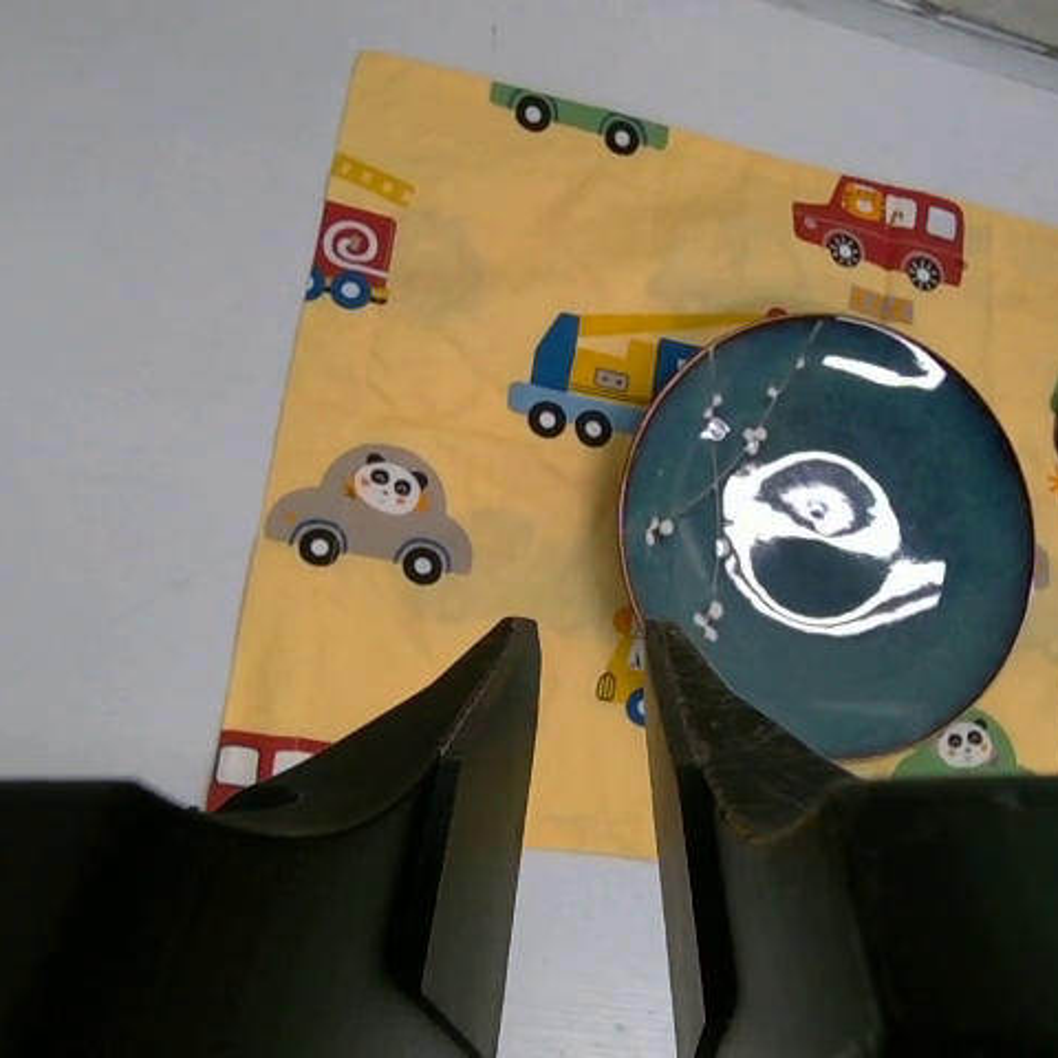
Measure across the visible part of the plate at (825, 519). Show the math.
Real size ~ 20.9 cm
Edges: (667, 390), (1004, 656)
Apparent size = sqrt((1004 - 667)**2 + (656 - 390)**2) = 429 px
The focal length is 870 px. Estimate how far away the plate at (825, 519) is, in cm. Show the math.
Distance = focal length * real size / apparent size = 870 * 20.9 / 429 = 42.4 cm
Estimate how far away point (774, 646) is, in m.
0.41
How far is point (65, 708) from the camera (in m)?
0.35
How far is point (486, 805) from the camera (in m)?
0.10
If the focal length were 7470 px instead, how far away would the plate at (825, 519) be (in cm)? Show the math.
Distance = focal length * real size / apparent size = 7470 * 20.9 / 429 = 363.9 cm
